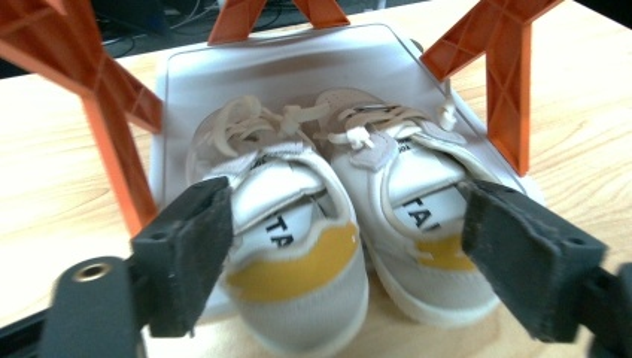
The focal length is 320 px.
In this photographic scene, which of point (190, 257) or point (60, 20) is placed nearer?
point (190, 257)

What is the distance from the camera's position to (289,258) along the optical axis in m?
0.111

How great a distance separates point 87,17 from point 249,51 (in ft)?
0.537

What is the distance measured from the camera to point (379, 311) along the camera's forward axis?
0.172 m

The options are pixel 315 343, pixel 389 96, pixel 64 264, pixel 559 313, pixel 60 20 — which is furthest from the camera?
pixel 389 96

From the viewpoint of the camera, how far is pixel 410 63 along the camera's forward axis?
0.972 ft

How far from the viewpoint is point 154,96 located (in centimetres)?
24.7

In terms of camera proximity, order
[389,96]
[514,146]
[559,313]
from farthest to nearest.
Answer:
[389,96] → [514,146] → [559,313]

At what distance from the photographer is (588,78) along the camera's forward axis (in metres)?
0.293

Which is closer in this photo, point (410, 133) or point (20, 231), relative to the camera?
point (410, 133)

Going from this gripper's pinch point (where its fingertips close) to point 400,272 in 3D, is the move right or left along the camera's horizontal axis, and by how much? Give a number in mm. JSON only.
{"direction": "right", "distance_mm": 26}

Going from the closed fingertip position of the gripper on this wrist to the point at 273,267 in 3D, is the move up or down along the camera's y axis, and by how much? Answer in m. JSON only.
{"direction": "down", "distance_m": 0.022}

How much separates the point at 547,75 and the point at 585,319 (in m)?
0.311

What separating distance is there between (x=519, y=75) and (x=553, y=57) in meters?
0.172

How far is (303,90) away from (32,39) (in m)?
0.187

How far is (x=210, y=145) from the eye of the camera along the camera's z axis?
0.161 meters

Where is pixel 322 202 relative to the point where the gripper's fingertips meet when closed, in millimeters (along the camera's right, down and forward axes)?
(-7, 1, 6)

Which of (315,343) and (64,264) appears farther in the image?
(64,264)

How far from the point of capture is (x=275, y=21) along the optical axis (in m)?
1.692

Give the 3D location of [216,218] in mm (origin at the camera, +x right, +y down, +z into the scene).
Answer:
(-27, 11, 87)

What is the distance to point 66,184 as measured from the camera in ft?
0.749

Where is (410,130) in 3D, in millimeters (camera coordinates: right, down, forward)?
(43, -22, 146)

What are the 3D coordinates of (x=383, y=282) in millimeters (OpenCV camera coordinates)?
(30, 46, 143)

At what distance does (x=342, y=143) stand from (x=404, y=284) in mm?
68

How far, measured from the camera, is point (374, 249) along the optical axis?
134 millimetres

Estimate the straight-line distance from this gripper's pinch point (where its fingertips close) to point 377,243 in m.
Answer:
0.032

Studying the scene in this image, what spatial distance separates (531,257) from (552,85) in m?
0.292
